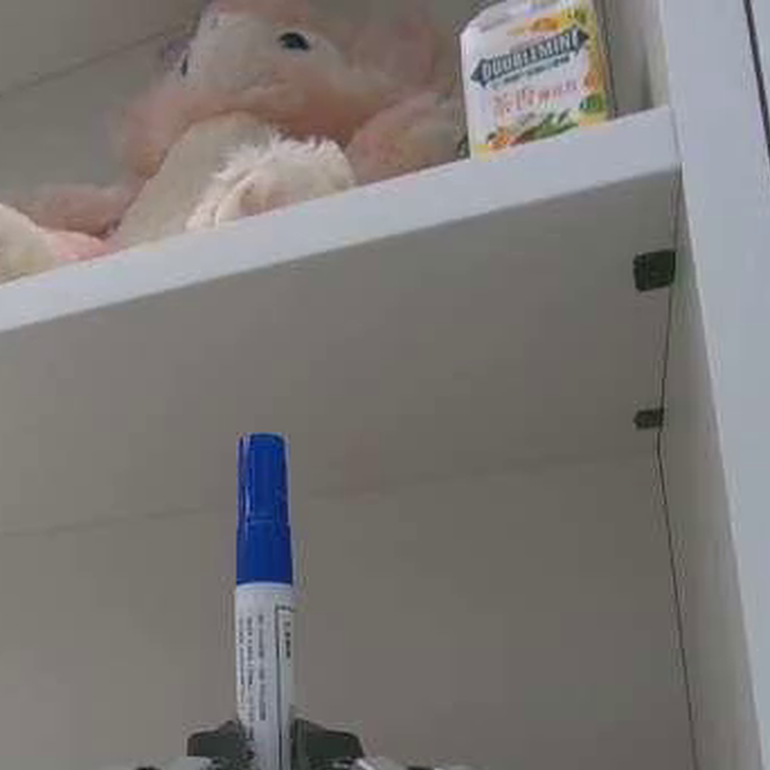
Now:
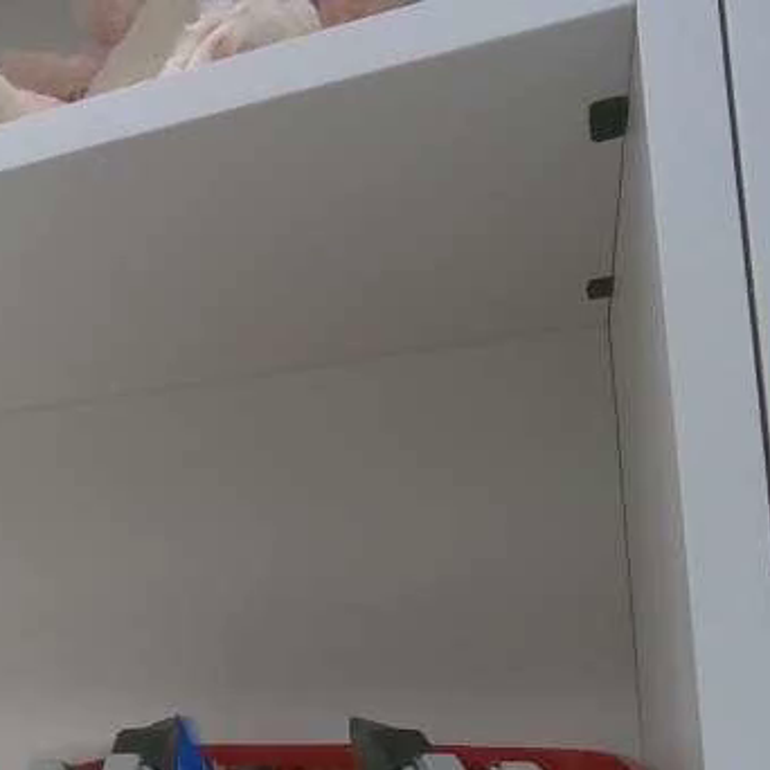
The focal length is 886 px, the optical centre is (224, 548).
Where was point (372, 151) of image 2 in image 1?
[405, 302]
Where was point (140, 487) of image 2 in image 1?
[172, 610]
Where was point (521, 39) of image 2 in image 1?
[559, 200]
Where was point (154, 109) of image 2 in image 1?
[179, 266]
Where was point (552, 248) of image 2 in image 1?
[597, 384]
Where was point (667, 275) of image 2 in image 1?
[728, 454]
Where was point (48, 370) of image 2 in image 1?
[79, 495]
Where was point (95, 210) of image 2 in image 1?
[122, 357]
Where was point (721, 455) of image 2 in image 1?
out of view
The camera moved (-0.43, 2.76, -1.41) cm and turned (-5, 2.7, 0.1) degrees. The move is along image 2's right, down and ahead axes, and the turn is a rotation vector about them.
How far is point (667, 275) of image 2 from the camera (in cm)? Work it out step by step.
Match in image 1: (728, 454)
Lens distortion: small
Corrected for the turn = (728, 454) rotated by (5, -2.7, -0.1) degrees = (680, 377)
Shift in y = 377 - 275 = 102 px
Pixels from centre = 377 - 548 = -171 px
Depth = (focal length * move down - pixels from centre * move ahead) / shift = (886 * 2.76 - (-171) * (-1.41)) / 102 = (2445.36 - 241.11) / 102 = 2204.25 / 102 = 21.6 cm
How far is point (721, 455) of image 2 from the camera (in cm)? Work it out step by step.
Match in image 1: out of view, so can't triangulate
Depth by eye: about 20.1 cm
